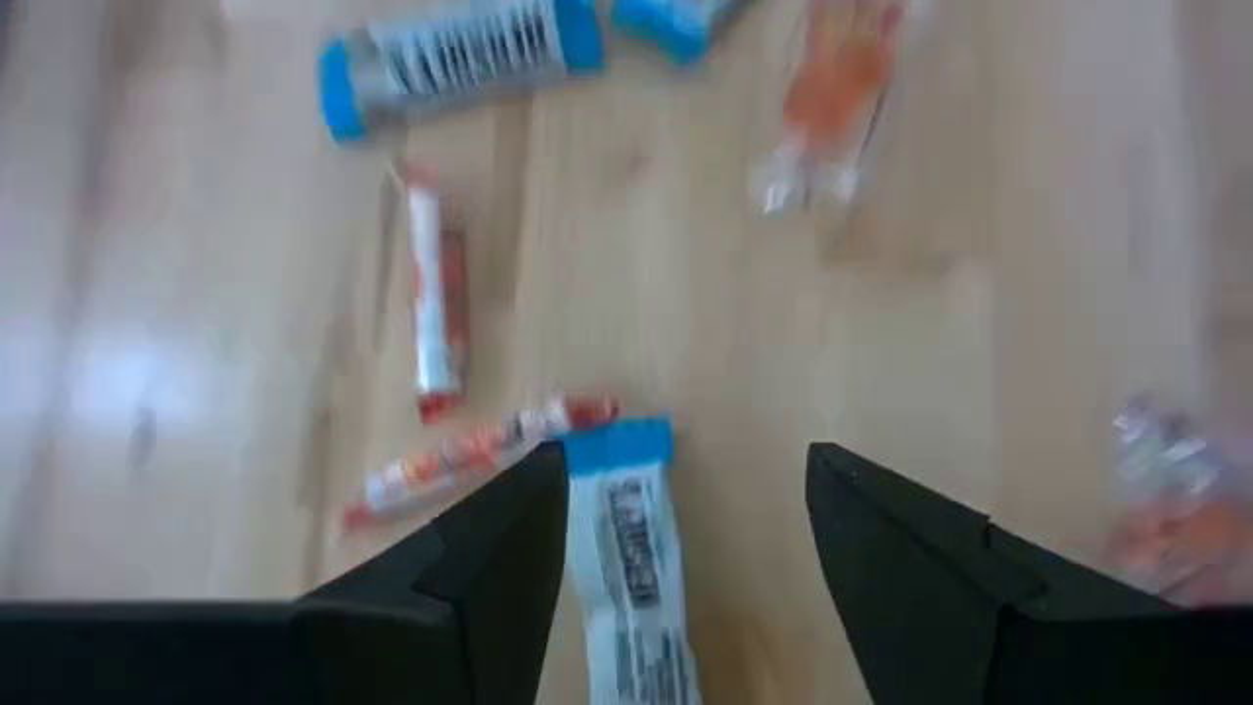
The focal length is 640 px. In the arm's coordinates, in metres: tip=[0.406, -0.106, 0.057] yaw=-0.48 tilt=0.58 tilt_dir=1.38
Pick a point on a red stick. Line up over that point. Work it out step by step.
Red stick: at (470, 455)
Going straight down, the gripper lands at: (714, 475)
Gap right in the picture ≈ -0.066 m
Gap up in the picture ≈ 0.006 m
Picture right, in the arm's axes = (cos(yaw), sin(yaw)) = (cos(-0.48), sin(-0.48)) = (0.887, -0.462)
Picture up, in the arm's axes = (-sin(yaw), cos(yaw)) = (0.462, 0.887)
Move = gap right × picture right + gap up × picture up = -0.066 × (0.887, -0.462) + 0.006 × (0.462, 0.887) = (-0.056, 0.036) m
New position = tip + move = (0.406, -0.106) + (-0.056, 0.036) = (0.350, -0.070) m
Length of the move = √((-0.056)² + 0.036²) = 0.067 m
Already lined up (within 0.02 m)? 0.067 ≥ 0.02, so no
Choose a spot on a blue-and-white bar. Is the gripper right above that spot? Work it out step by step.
Blue-and-white bar: at (631, 559)
Going straight down, the gripper lands at: (714, 475)
Gap right in the picture ≈ -0.020 m
Gap up in the picture ≈ -0.020 m
Picture right, in the arm's axes = (cos(yaw), sin(yaw)) = (cos(-0.48), sin(-0.48)) = (0.887, -0.462)
Picture up, in the arm's axes = (-sin(yaw), cos(yaw)) = (0.462, 0.887)
Move = gap right × picture right + gap up × picture up = -0.020 × (0.887, -0.462) + (-0.020) × (0.462, 0.887) = (-0.027, -0.009) m
New position = tip + move = (0.406, -0.106) + (-0.027, -0.009) = (0.379, -0.115) m
Length of the move = √((-0.027)² + (-0.009)²) = 0.028 m
Lined up (within 0.02 m)? 0.028 ≥ 0.02, so no
